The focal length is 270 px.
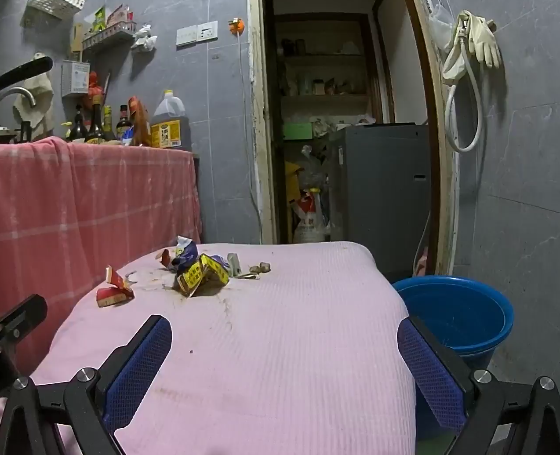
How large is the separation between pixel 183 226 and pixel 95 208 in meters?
0.38

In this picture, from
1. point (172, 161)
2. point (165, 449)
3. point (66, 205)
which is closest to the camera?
point (165, 449)

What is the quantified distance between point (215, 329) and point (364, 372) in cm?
14.5

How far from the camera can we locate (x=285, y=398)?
0.535 feet

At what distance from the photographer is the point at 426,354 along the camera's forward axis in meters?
0.08

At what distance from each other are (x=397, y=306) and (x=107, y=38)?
4.305 ft

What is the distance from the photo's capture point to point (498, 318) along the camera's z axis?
0.35 m

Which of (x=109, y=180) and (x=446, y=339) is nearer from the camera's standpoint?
(x=109, y=180)

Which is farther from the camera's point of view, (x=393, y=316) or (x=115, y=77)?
(x=115, y=77)

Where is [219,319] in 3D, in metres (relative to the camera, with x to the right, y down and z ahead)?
(-0.062, 0.094, 0.261)

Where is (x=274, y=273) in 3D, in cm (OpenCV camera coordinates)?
(-0.8, 6.8, 39.8)

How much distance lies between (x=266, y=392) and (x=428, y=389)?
0.13 metres

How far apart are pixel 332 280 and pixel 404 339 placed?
0.25 meters

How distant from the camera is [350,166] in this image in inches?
48.88

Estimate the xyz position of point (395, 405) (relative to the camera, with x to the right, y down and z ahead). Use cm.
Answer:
(8.7, 13.3, 15.7)

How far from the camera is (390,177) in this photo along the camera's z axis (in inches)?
49.10

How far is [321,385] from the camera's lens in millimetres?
175

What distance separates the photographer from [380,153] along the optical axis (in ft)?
4.01

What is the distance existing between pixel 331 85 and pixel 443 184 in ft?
4.96

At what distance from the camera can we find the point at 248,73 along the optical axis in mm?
858

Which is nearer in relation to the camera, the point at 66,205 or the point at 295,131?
the point at 66,205

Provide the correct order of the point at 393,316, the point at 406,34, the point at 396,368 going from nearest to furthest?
the point at 396,368 < the point at 393,316 < the point at 406,34

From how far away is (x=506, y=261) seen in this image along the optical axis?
2.204 feet
